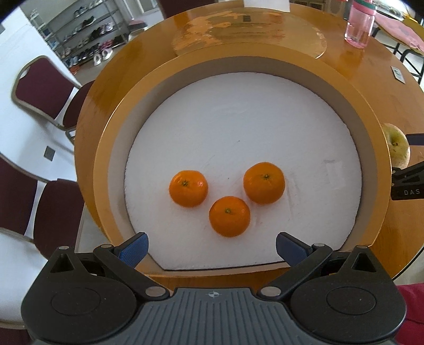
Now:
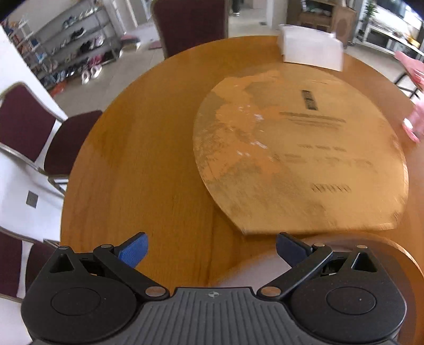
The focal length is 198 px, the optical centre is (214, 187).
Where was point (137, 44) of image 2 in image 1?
[144, 28]
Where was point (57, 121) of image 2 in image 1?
[75, 87]
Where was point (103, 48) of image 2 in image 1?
[113, 33]
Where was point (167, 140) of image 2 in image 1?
[159, 51]
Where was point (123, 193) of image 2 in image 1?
[127, 78]
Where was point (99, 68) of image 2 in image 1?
[110, 50]
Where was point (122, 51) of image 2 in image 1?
[131, 35]
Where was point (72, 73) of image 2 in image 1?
[84, 57]
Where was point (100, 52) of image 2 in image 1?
[110, 37]
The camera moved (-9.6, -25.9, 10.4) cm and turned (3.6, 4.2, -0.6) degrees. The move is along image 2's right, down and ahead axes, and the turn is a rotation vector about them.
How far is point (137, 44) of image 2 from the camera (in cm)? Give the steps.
Match in image 1: (144, 28)
Lens distortion: too large to triangulate
Depth by eye: about 194.5 cm
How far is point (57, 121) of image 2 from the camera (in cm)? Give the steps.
Match in image 1: (75, 87)
Lens distortion: too large to triangulate
Depth by eye: about 93.5 cm
